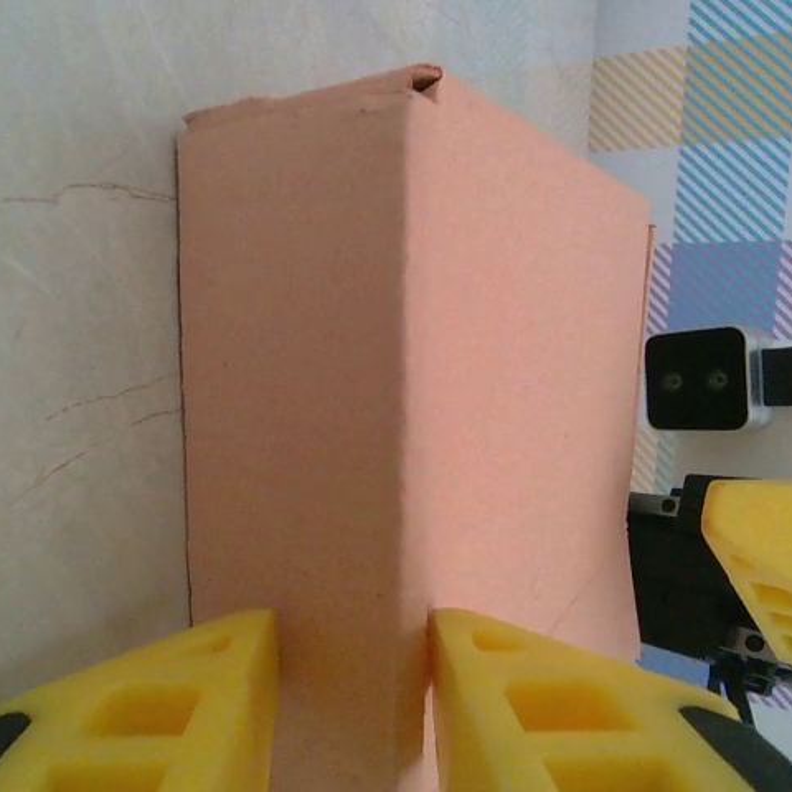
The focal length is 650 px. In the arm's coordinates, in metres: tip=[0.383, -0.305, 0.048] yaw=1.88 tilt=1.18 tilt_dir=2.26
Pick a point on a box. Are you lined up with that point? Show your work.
Box: pixel (413, 279)
Spot straight below the gripper: (349, 643)
Offset right in the image ≈ -0.008 m (as if seen from straight overhead; perspective puts the point's pixel right of the landing spot)
Offset up in the image ≈ 0.051 m
Image right, in the arm's axes = (cos(yaw), sin(yaw)) = (cos(1.88), sin(1.88)) = (-0.304, 0.953)
Image up, in the arm's axes = (-sin(yaw), cos(yaw)) = (-0.953, -0.304)
Move = offset right × image right + offset up × image up = -0.008 × (-0.304, 0.953) + 0.051 × (-0.953, -0.304) = (-0.046, -0.023) m
Goal = tip + move = (0.383, -0.305) + (-0.046, -0.023) = (0.337, -0.328) m
Length of the move = √((-0.046)² + (-0.023)²) = 0.051 m
Lined up (within 0.02 m)? 0.051 ≥ 0.02, so no
